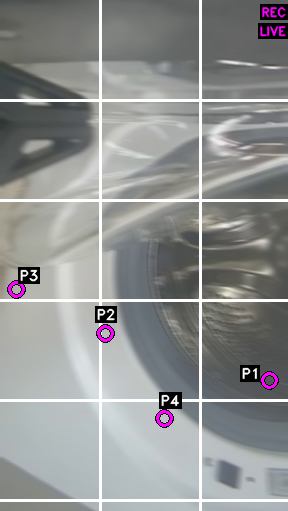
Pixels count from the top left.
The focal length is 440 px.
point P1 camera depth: 494 mm
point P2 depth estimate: 579 mm
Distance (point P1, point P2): 197 mm
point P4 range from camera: 545 mm
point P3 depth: 627 mm
